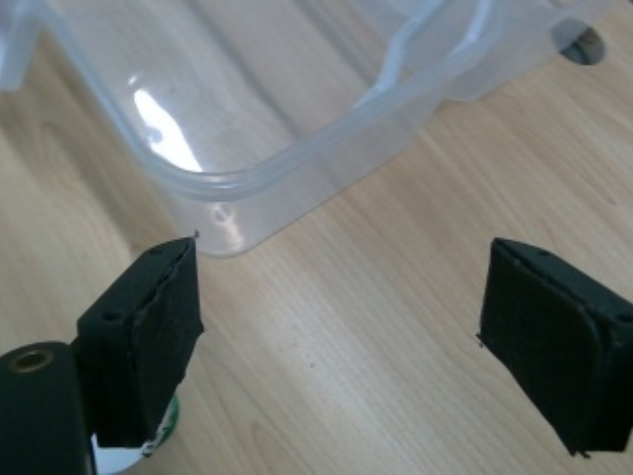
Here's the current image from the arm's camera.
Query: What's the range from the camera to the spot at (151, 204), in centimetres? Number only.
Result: 24.7
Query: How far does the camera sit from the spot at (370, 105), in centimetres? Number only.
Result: 17.8
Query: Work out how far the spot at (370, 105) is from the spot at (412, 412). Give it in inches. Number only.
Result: 6.3
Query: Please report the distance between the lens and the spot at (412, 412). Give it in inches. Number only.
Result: 9.1
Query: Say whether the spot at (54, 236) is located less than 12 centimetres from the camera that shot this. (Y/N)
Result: N
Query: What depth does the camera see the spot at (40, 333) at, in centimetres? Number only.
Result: 21.3
